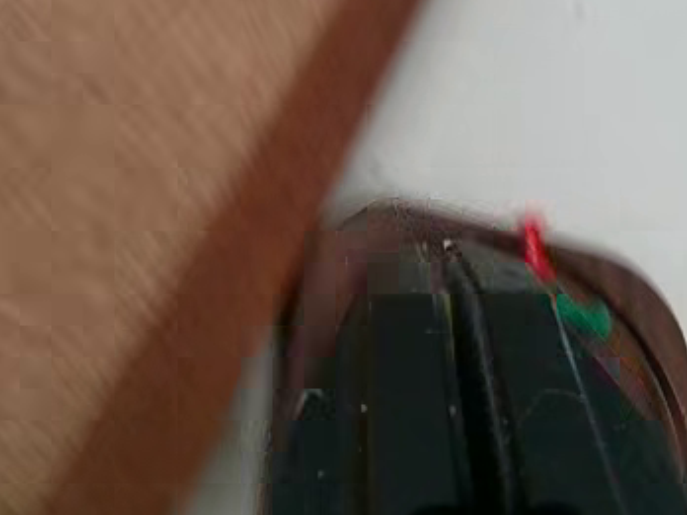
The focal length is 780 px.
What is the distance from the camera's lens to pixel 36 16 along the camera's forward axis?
13.0 centimetres

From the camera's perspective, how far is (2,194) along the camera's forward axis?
11.4cm

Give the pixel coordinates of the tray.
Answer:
(662, 328)

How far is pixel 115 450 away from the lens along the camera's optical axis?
103 mm

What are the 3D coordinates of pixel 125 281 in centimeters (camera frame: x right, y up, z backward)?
(-3.2, -0.3, -11.5)

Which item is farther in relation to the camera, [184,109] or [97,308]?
[184,109]

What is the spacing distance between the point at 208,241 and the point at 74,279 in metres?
0.021

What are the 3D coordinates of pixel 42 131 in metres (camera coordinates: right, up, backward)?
(-0.048, 0.020, -0.120)

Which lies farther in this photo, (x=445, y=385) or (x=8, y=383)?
(x=8, y=383)

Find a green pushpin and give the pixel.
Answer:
(587, 316)

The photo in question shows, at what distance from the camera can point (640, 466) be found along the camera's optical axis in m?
0.061

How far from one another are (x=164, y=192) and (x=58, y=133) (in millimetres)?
19

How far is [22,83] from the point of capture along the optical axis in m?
0.123

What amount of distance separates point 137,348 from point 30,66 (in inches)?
2.03

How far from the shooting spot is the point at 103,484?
0.101 metres

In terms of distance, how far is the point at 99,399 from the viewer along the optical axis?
0.347ft

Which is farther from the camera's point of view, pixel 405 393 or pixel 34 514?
pixel 34 514

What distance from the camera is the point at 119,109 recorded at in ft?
0.419
